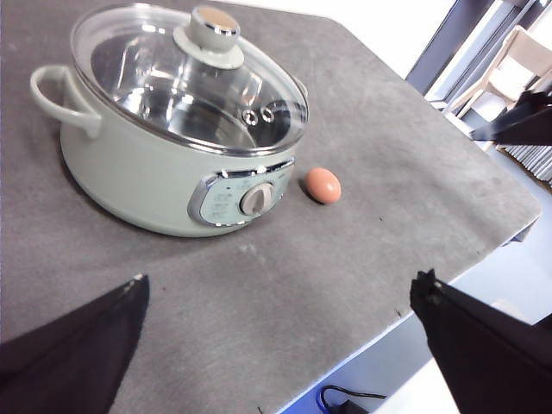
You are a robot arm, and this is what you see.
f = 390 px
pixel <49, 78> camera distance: 33.6 centimeters
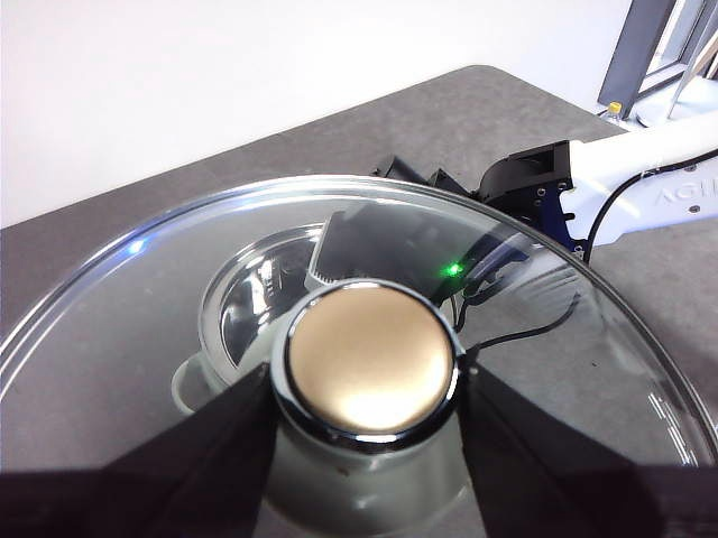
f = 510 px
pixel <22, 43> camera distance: 60.4 centimeters
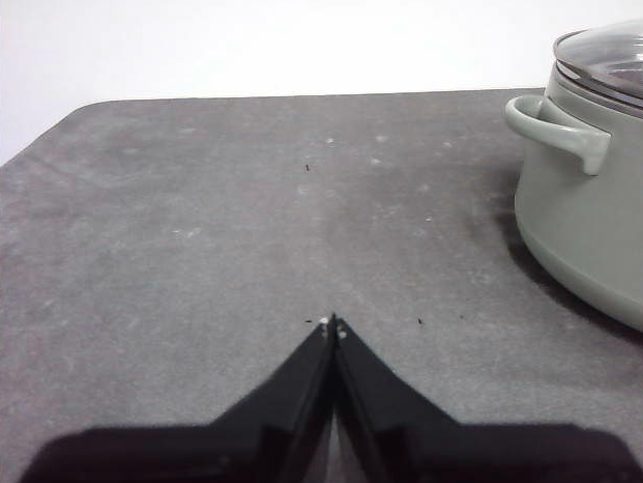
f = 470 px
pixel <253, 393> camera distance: 9.0 centimeters
